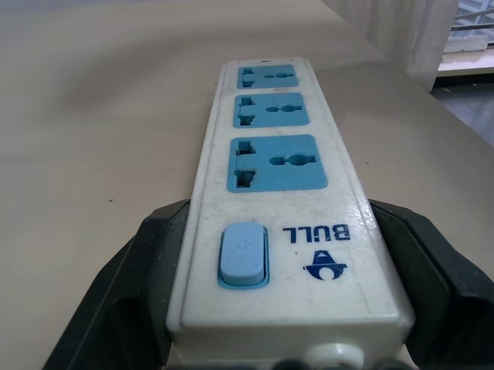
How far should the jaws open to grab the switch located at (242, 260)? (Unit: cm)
1.0 centimeters.
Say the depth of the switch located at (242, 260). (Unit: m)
0.072 meters.
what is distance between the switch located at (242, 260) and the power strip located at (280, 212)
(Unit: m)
0.021 meters.
